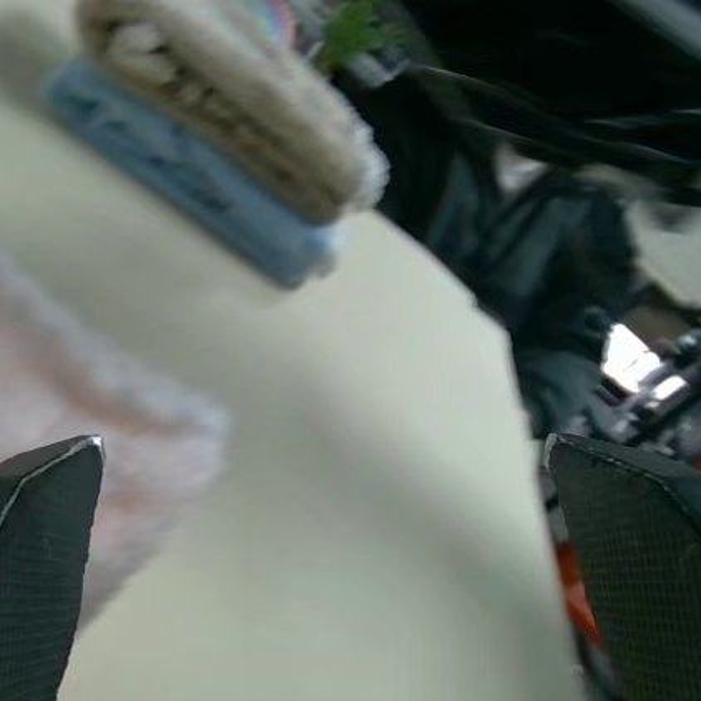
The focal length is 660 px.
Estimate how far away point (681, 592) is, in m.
0.069
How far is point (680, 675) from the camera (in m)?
0.069
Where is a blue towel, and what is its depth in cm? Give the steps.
Position in the image: (150, 145)
Opposite edges: (49, 85), (326, 264)
Size in the image = √((326 - 49)² + (264 - 85)²) = 330 px
True size ≈ 16.6 cm
Distance from the camera = focal length · true size / size in the image = 660 · 16.6 / 330 = 33.2 cm
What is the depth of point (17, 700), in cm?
6.8
